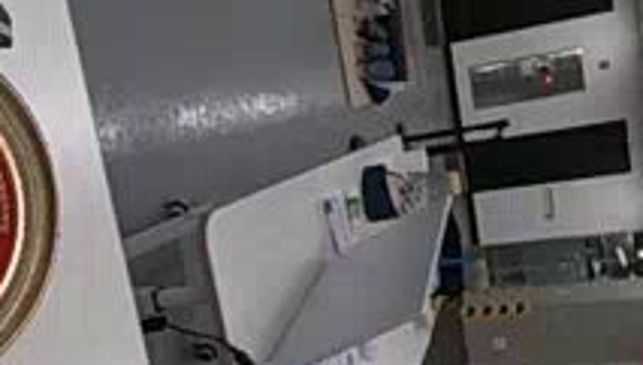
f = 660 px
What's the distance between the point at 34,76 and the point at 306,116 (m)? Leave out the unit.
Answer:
3.42
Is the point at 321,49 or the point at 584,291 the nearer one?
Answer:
point at 321,49
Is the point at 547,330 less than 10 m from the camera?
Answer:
Yes
